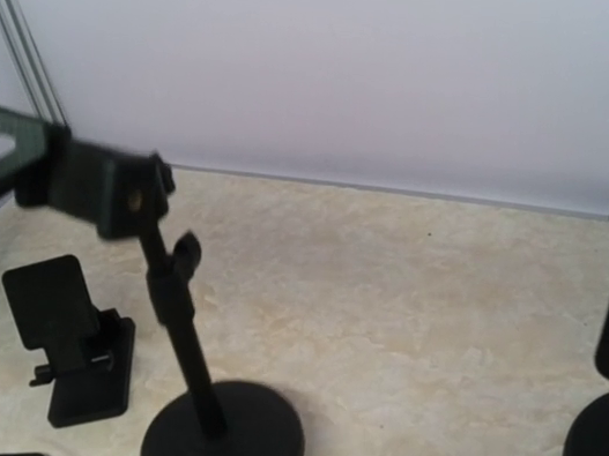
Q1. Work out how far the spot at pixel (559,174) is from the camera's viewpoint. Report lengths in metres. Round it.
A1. ~0.57 m.

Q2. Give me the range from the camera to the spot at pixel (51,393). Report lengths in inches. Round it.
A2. ~19 in.

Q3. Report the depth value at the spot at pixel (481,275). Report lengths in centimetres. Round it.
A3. ~51 cm.

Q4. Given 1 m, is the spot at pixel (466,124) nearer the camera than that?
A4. Yes.

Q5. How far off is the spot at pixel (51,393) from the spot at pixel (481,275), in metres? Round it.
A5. ~0.40 m.

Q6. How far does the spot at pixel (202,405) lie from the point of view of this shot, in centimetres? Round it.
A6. ~36 cm.

